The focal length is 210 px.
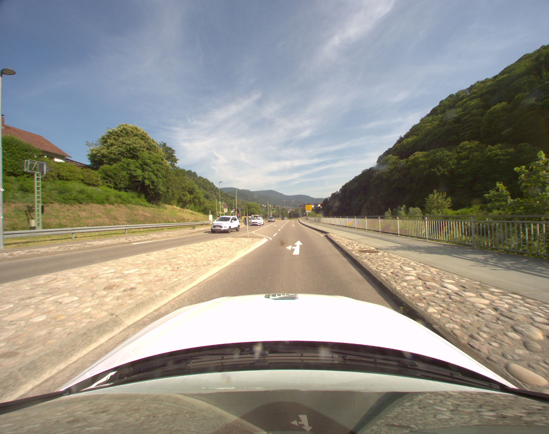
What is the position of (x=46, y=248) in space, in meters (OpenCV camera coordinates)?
(-10.44, 1.45, 9.24)

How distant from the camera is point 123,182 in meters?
37.7

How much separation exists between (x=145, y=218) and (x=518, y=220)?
133 ft

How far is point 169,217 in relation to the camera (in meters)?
40.2

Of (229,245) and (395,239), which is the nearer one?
(229,245)

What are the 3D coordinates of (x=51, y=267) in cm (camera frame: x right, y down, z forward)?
(-664, 150, 601)

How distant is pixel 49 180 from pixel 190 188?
2978 cm

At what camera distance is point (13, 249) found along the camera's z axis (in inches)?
361

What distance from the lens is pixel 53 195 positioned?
2521 cm

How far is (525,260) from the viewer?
5.53 m

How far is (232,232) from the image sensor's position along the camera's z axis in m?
20.1

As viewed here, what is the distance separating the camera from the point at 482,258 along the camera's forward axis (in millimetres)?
5905

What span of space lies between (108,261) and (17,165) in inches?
1227

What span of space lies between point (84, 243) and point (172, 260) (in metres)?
8.95

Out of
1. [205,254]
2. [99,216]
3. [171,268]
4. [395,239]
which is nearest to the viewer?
[171,268]

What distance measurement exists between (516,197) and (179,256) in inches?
451

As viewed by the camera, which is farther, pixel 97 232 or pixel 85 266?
pixel 97 232

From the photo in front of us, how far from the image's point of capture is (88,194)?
28.6 metres

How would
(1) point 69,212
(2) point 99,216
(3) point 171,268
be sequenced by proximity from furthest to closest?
1. (2) point 99,216
2. (1) point 69,212
3. (3) point 171,268

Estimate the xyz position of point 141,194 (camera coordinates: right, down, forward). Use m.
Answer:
(-27.54, -4.21, 41.44)

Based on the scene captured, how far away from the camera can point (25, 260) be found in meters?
6.98

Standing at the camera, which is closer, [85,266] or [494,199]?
[85,266]

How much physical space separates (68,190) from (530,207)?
133ft
